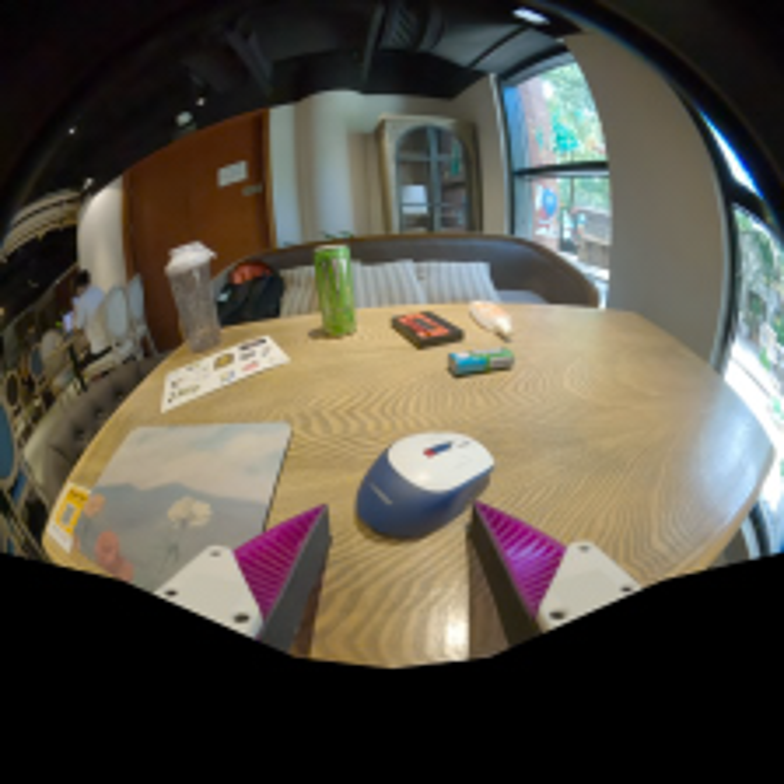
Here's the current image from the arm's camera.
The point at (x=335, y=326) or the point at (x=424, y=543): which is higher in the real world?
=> The point at (x=335, y=326).
